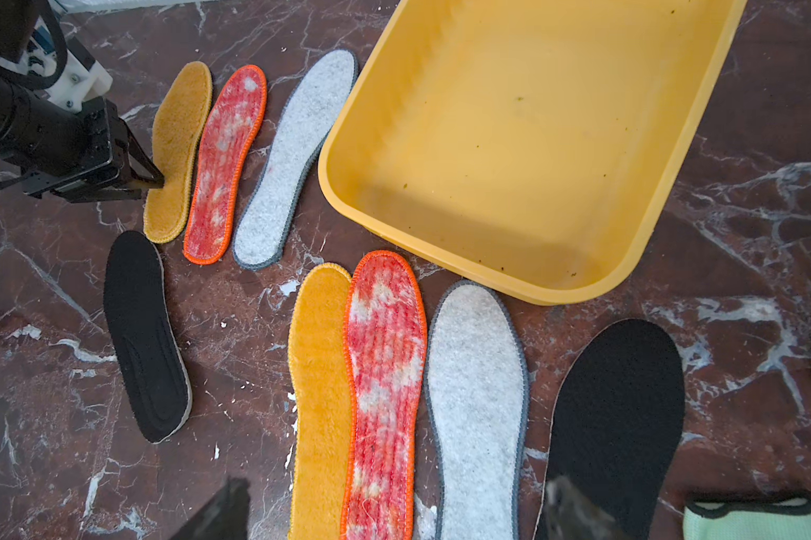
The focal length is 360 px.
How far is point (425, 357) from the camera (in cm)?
30.3
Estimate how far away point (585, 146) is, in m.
0.315
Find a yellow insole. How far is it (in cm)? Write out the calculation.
Position in the image: (181, 117)
Edge pixels: (156, 242), (192, 62)
Span in the image = sqrt((192 - 156)^2 + (242 - 62)^2) = 184 px
Physical span ≈ 23.8 cm
Distance = focal length * physical span / span in the image = 360 * 23.8 / 184 = 46.6 cm
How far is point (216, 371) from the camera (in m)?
0.352
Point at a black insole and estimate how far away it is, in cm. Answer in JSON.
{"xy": [618, 411], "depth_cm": 25.9}
